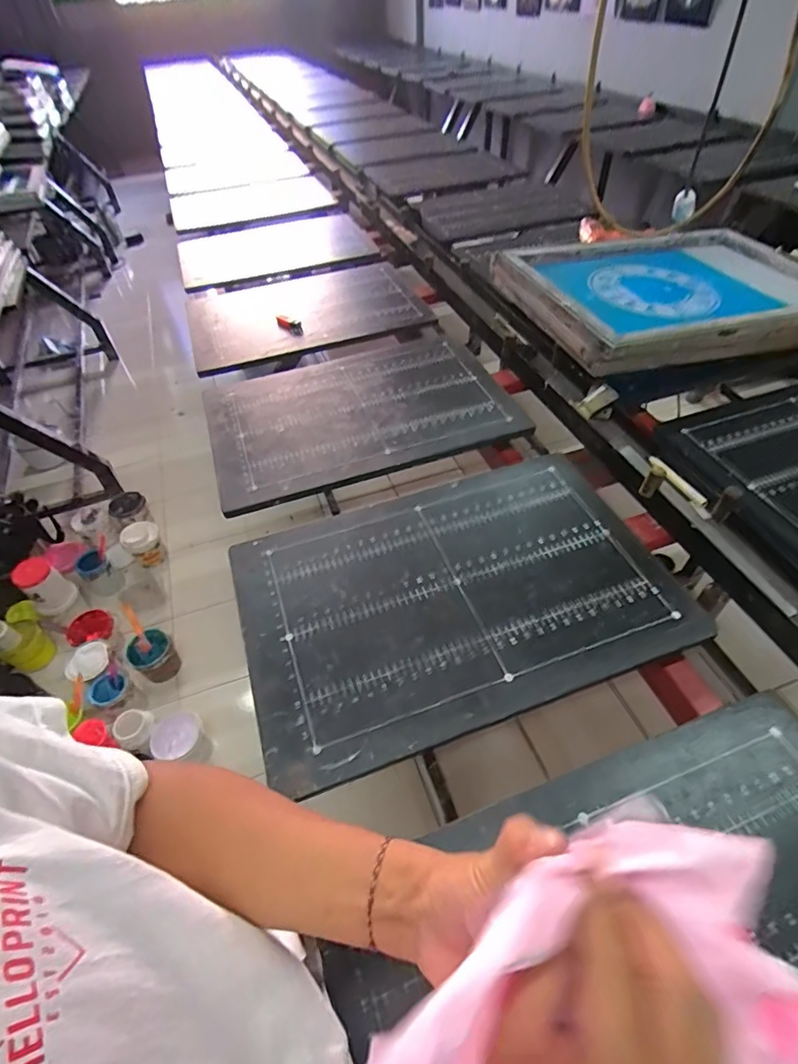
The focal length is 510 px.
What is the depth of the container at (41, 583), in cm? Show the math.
Edge pixels: (22, 561), (67, 611)
Physical size ≈ 21.3 cm
Size in the image = sqrt((67 - 22)^2 + (611 - 561)^2) = 67 px
Depth = focal length * physical size / size in the image = 510 * 21.3 / 67 = 162.1 cm
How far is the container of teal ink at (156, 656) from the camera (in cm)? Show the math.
Edge pixels: (135, 635), (176, 676)
Physical size ≈ 17.9 cm
Size in the image = sqrt((176 - 135)^2 + (676 - 635)^2) = 58 px
Depth = focal length * physical size / size in the image = 510 * 17.9 / 58 = 157.4 cm
